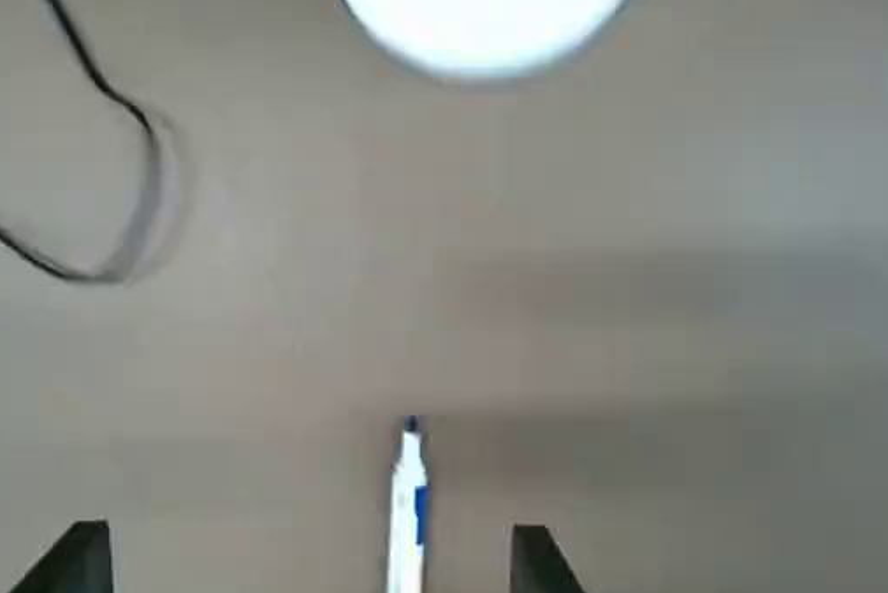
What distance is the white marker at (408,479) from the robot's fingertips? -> 6.9 inches.
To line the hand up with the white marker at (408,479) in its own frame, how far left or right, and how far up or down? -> 1.3 inches right, then 2.0 inches down.
